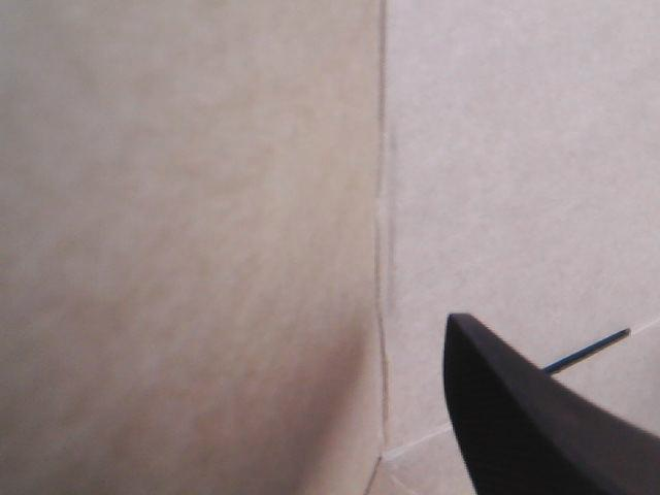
> I'm trying to figure out if the point at 430,107 or the point at 531,456 is closer to the camera. Which?
the point at 531,456
> What is the distance between the camera and the point at 521,19? Round it.
13 centimeters
> Please report the distance between the lens and the point at 619,429. Round it.
7 centimeters
> Where along the depth axis is the point at 374,457, counting from the camera? Round it.
17 centimeters
